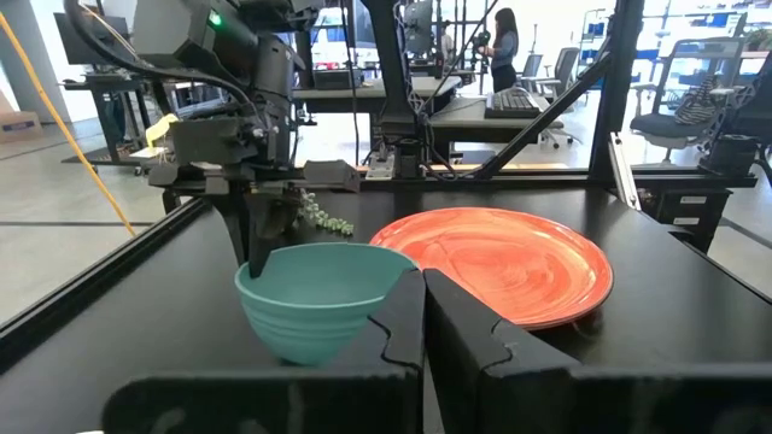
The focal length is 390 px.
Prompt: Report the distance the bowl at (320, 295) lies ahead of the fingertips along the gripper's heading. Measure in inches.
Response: about 8.6 in

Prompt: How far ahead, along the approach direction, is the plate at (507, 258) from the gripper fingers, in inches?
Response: about 13.1 in

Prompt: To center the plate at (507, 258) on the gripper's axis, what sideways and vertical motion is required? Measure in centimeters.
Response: 13.1 cm to the right and 14.9 cm down

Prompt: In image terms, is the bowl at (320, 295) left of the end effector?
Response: yes

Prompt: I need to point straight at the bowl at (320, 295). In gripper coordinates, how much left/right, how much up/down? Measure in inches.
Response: 2.9 in to the left and 5.2 in down

